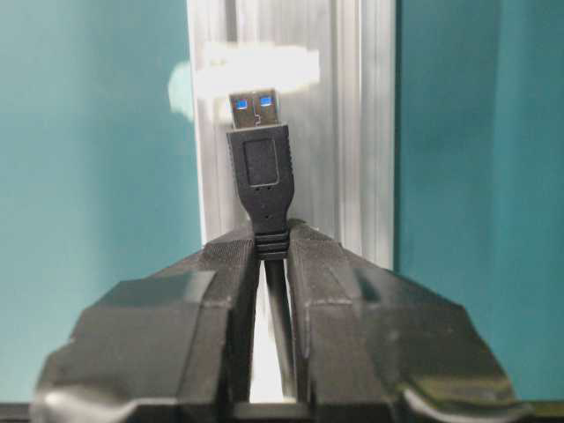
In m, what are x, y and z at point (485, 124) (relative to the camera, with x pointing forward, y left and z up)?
(0.197, -0.071, 0.033)

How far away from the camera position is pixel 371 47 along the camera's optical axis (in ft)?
0.602

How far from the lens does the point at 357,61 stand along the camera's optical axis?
184mm

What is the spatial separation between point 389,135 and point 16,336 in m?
0.148

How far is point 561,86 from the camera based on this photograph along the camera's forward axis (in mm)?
196

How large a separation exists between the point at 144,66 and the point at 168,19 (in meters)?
0.017

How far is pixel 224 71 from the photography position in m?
0.181

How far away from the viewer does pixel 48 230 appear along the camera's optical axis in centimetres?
19.6

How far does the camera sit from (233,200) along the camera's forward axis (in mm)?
190

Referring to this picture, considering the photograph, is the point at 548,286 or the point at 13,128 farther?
the point at 548,286

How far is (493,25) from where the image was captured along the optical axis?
0.623ft

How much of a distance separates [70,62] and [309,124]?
79mm

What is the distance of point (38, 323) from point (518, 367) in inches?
7.06

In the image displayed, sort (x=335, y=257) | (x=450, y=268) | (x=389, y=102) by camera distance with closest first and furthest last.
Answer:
(x=335, y=257), (x=389, y=102), (x=450, y=268)

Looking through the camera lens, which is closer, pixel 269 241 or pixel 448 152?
pixel 269 241

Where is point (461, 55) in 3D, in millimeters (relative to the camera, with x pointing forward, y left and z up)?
(191, -61, 55)

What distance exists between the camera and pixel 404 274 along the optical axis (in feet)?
0.682

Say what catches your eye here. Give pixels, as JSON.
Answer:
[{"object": "blurred white ring", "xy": [255, 71]}, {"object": "USB cable", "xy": [262, 189]}]
